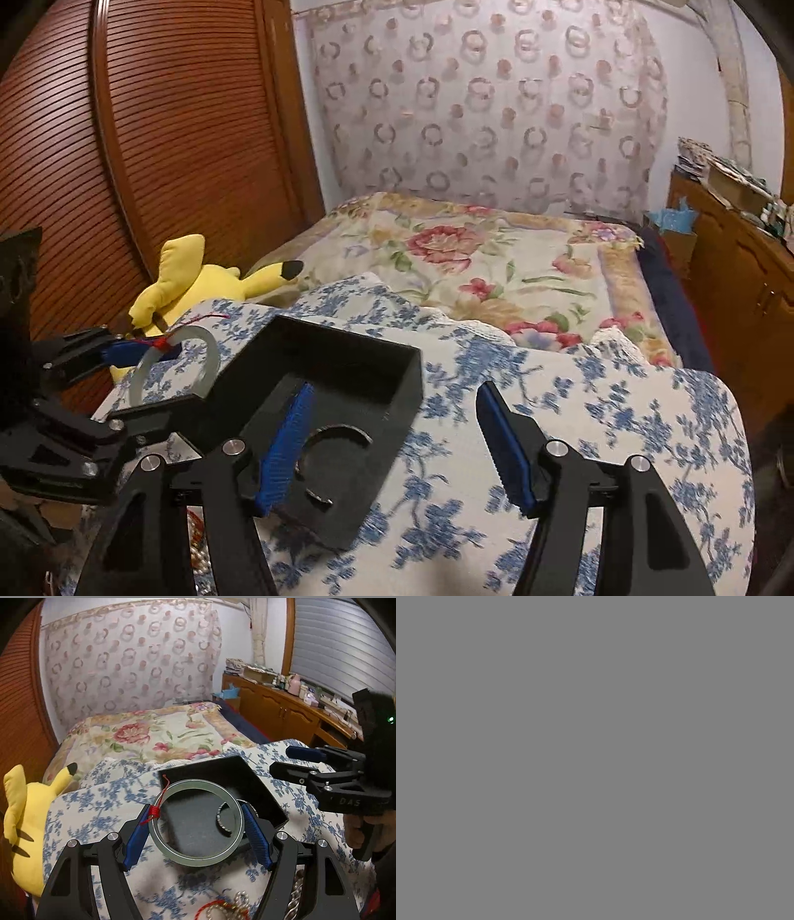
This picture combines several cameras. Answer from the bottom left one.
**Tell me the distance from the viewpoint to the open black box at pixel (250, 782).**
21.4 centimetres

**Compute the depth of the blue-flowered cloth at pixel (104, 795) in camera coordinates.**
22.5 centimetres

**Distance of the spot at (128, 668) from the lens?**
139.4 centimetres

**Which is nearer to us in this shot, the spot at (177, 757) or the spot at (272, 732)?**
the spot at (177, 757)

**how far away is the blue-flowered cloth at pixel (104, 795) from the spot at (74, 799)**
6.9 centimetres

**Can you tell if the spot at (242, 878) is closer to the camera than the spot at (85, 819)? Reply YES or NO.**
YES

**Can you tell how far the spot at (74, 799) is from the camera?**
21.0 centimetres

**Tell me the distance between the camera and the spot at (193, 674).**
175.8 centimetres

